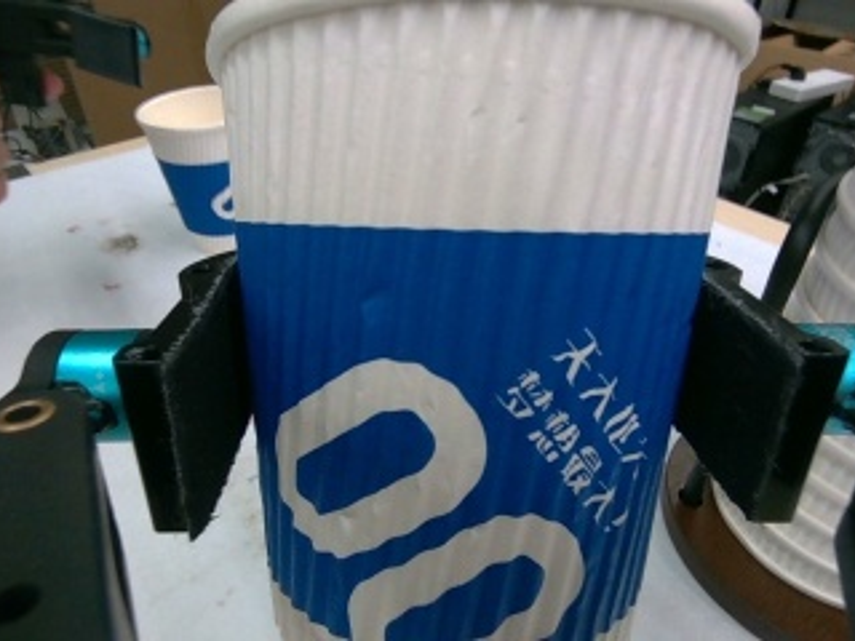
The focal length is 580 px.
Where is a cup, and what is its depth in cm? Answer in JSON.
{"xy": [183, 153], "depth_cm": 33.6}
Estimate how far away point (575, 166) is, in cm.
5.8
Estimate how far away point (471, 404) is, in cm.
6.5
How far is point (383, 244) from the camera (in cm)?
5.9
